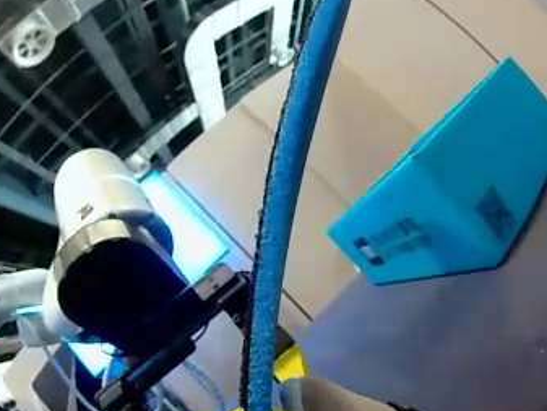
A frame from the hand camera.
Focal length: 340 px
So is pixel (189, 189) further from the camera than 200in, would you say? No.
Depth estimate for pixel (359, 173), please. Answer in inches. Around 83.7in.
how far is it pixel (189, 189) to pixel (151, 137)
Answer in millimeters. It's about 4326mm.
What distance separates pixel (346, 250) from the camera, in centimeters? Depth: 61.9cm.
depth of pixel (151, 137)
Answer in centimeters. The camera is 588.0cm from pixel (151, 137).
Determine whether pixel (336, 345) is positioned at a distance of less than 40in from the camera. Yes.
